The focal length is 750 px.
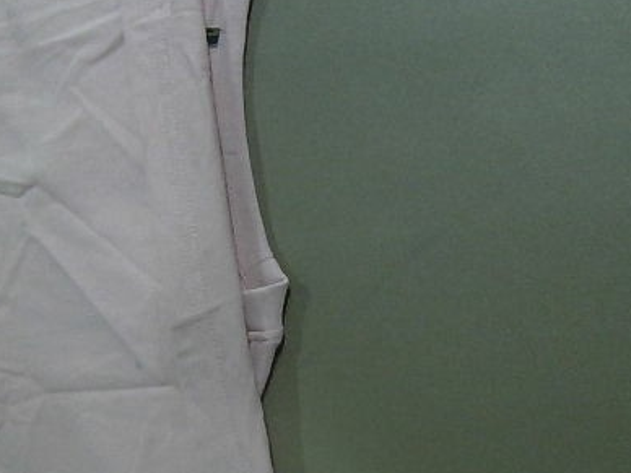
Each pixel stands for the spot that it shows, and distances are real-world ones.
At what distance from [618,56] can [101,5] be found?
0.220 meters

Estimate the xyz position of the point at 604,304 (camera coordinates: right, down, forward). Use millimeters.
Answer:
(103, 24, 260)

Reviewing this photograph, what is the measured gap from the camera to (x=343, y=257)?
294mm

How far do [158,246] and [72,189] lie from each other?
0.052 metres

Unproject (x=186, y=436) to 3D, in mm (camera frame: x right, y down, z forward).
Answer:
(-51, 80, 304)

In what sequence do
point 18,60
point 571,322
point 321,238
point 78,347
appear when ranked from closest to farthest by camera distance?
point 571,322, point 321,238, point 78,347, point 18,60

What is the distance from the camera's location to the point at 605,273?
26.1 centimetres

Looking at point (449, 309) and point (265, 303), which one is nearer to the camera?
point (449, 309)

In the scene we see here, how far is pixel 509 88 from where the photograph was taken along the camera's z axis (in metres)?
0.281

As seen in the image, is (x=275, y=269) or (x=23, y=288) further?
(x=23, y=288)

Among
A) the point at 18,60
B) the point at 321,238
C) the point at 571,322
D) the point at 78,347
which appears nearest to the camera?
the point at 571,322

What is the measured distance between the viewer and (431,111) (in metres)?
0.290

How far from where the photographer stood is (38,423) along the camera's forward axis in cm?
32.8

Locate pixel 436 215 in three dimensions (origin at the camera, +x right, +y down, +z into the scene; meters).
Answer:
(0.046, -0.008, 0.284)

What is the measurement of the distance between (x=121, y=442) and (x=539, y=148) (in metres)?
0.204

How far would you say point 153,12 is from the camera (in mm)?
332

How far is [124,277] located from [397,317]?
119mm

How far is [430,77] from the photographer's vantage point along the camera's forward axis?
0.292 meters

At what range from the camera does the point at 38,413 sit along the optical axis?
32.9cm

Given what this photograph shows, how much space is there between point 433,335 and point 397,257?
0.033 meters

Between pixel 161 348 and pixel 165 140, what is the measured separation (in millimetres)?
86

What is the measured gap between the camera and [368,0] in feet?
0.998
